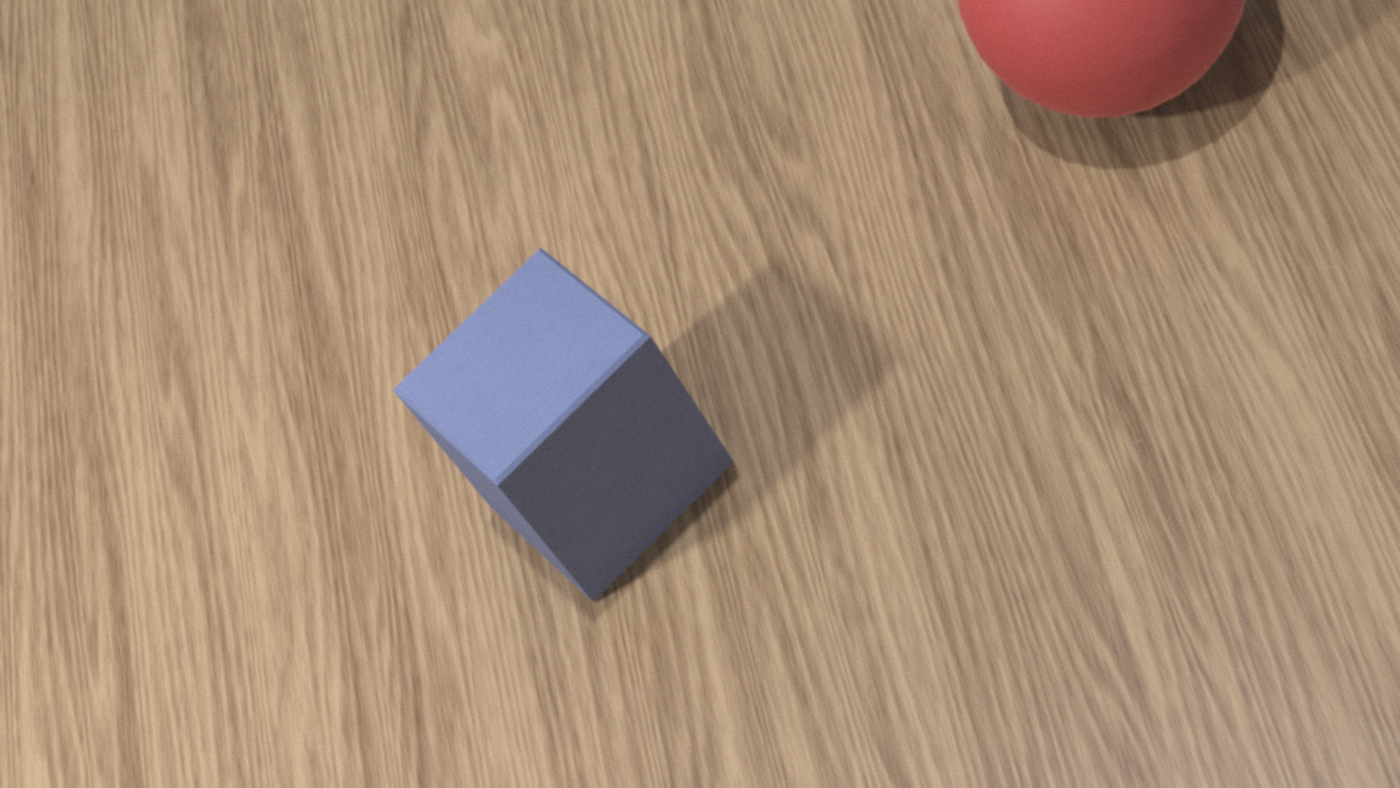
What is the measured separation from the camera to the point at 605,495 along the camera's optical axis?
72.2 cm

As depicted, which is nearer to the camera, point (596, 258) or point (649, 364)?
point (649, 364)

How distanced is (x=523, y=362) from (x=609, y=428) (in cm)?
3.0

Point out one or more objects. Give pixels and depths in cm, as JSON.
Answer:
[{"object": "block", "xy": [566, 422], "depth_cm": 69.4}]

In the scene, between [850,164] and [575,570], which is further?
[850,164]

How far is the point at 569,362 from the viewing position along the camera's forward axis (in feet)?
2.300

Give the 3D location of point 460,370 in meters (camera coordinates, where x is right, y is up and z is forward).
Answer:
(-0.066, 0.006, 0.712)

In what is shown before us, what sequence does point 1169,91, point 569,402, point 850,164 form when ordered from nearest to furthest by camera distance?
point 569,402 < point 1169,91 < point 850,164

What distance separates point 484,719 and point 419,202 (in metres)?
0.194

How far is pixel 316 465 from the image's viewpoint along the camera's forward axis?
2.648 feet

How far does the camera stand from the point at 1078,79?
0.729 metres

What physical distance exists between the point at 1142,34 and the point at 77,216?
1.273 feet

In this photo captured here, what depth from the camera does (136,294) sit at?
873 millimetres

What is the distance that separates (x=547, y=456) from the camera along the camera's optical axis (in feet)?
2.284

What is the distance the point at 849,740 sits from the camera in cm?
69.5

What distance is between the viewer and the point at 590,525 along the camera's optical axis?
72.4 centimetres

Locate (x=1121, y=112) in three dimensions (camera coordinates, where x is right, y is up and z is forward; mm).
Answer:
(121, 81, 746)

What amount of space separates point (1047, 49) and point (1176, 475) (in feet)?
0.409
